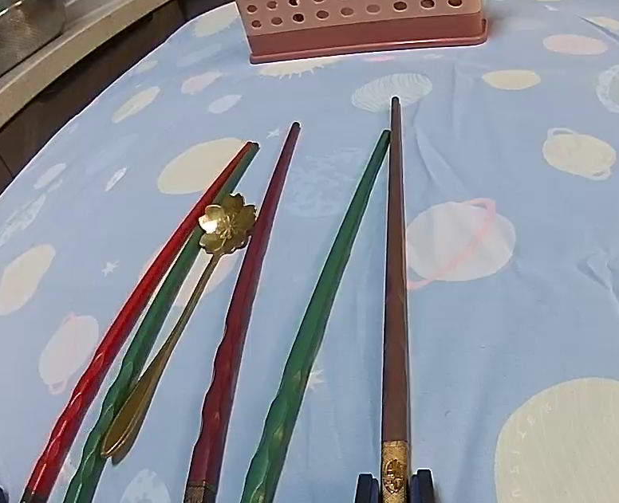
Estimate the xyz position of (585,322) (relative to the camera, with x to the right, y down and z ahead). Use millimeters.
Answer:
(84, 19, 135)

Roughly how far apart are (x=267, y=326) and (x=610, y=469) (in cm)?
11.8

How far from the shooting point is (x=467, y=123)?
23.4 centimetres

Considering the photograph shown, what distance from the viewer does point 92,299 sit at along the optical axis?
21.5cm

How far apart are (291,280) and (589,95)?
0.195 meters

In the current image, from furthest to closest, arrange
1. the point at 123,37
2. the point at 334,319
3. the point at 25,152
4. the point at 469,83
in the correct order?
the point at 123,37 > the point at 25,152 > the point at 469,83 > the point at 334,319

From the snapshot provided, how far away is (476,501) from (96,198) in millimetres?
272

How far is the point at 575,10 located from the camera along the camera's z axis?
0.354 m

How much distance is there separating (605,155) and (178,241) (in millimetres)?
197

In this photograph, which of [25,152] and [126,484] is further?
[25,152]

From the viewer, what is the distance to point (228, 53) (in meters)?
0.433

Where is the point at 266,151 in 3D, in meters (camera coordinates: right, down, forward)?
(-0.024, -0.054, 0.261)

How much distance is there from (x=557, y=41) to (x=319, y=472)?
1.081ft

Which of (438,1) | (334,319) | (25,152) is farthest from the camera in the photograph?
(25,152)

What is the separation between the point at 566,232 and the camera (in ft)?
0.539

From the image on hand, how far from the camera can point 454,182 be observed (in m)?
0.200

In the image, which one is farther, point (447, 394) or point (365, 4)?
point (365, 4)

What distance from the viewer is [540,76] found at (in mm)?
261

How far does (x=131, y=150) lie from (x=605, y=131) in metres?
0.289

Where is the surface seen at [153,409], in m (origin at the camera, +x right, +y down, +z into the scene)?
(-0.055, 0.051, 0.158)

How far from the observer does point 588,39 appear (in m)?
0.300

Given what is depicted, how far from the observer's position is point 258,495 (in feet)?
0.397

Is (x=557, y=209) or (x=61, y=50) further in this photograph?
(x=61, y=50)
